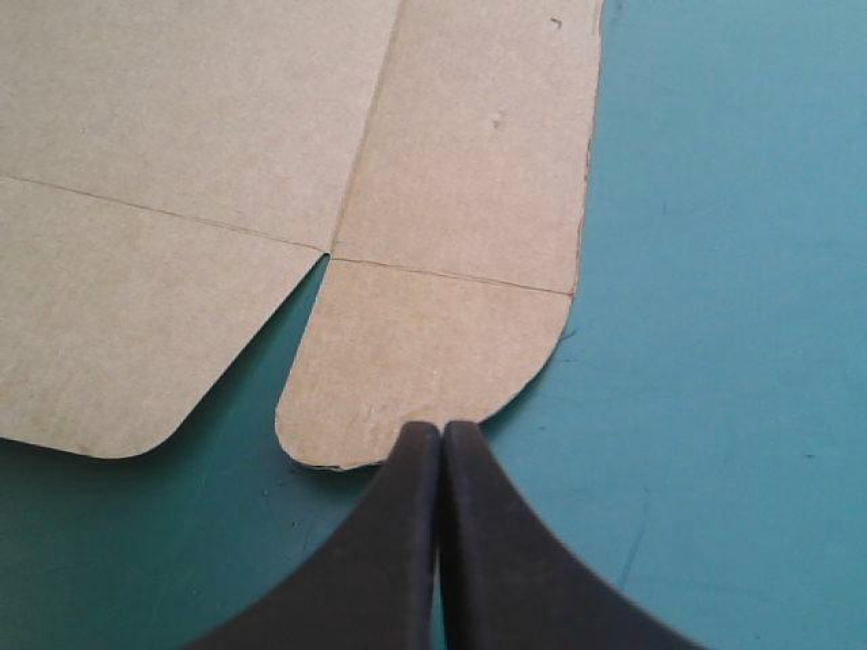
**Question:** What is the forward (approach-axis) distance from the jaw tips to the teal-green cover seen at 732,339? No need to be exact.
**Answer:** about 5 in

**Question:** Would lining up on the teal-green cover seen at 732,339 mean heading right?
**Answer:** yes

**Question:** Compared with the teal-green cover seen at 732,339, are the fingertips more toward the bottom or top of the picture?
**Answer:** bottom

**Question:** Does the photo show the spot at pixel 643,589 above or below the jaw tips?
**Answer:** below

